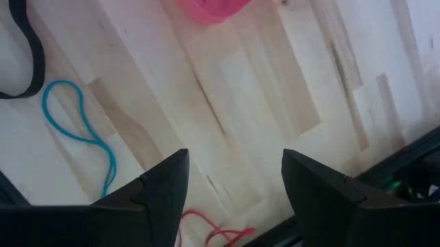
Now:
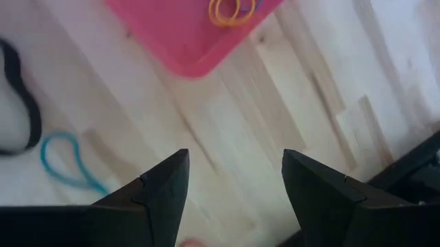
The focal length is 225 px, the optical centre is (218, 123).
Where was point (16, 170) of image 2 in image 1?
[14, 117]
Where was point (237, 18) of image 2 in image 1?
out of view
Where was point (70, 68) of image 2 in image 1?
[80, 10]
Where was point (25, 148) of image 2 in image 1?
[25, 94]
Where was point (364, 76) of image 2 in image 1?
[384, 52]
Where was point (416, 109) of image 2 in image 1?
[434, 92]
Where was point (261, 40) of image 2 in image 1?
[284, 2]
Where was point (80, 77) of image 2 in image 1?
[90, 21]
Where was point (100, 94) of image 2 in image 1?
[111, 42]
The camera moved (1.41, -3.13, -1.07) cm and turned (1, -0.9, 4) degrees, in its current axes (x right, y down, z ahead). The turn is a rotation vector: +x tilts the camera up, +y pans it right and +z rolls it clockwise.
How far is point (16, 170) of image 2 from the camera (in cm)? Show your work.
Match in image 1: (14, 117)
Lens distortion: small
Without the rotation = (14, 117) rotated by (-1, 0.9, -4) degrees = (21, 135)
Disparity in y = 135 - 170 = -35 px
Pixels from centre = 135 - 123 = 12 px
Depth = (focal length * move down - pixels from centre * move ahead) / disparity = (225 * (-3.13) - 12 * (-1.07)) / (-35) = (-704.25 - (-12.84)) / (-35) = -691.41 / (-35) = 19.8 cm
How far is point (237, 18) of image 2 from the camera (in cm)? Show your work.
Match in image 1: out of view, so can't triangulate
Depth ≈ 20.1 cm
